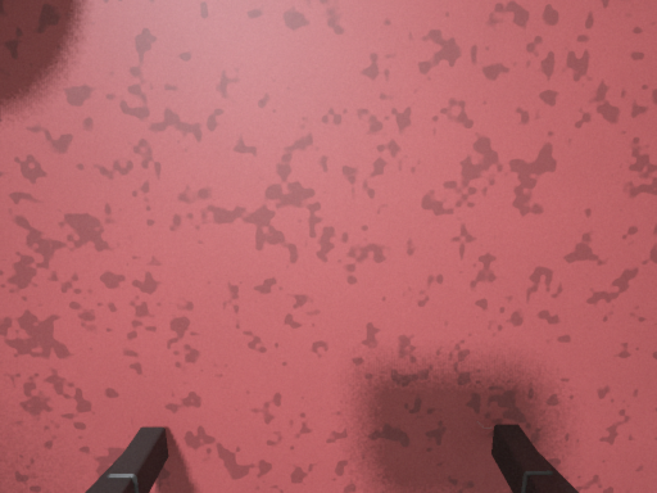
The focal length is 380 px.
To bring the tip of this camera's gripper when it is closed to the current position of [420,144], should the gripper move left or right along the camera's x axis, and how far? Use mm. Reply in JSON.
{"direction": "right", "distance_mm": 24}

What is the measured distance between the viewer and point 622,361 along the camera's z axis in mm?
112

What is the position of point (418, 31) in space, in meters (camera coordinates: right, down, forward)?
(0.022, -0.053, 0.094)

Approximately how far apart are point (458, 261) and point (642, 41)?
0.071 metres

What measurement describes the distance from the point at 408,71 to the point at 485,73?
20 mm

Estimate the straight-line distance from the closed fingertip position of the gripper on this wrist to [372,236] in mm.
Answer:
62

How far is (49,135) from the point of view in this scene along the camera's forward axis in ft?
0.316

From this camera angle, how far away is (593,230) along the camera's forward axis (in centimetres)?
10.5

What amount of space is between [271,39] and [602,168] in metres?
0.093

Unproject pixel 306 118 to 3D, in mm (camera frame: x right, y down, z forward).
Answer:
(-6, -33, 97)

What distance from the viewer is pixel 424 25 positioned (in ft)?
0.308

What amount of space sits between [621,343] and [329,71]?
0.113m

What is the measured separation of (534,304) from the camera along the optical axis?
0.356ft

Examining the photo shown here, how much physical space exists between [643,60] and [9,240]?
17.1 cm

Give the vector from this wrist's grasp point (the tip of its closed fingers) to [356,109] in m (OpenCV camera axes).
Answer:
(0.007, -0.092, -0.015)

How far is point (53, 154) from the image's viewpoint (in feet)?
0.319

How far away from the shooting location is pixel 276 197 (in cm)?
10.1

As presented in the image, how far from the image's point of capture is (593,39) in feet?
0.313

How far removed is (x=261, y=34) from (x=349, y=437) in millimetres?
114

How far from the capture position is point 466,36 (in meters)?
0.095

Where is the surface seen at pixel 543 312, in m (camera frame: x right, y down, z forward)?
(0.062, 0.019, 0.109)
